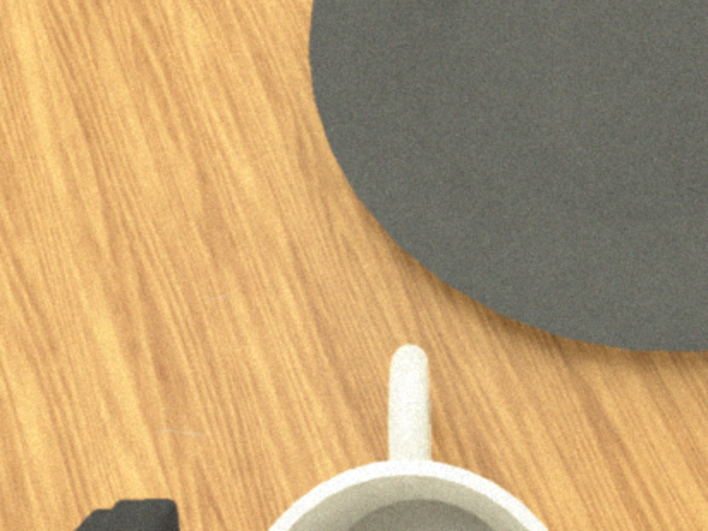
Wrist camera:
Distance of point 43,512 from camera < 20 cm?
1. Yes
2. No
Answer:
2
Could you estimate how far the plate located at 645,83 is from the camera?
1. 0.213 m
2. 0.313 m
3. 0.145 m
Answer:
2
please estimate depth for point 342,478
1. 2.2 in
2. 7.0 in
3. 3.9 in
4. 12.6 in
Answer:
2
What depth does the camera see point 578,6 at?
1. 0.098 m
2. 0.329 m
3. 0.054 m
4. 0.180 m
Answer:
2
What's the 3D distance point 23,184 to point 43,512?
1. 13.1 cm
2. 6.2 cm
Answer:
1
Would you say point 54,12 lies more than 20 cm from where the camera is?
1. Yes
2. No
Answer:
1
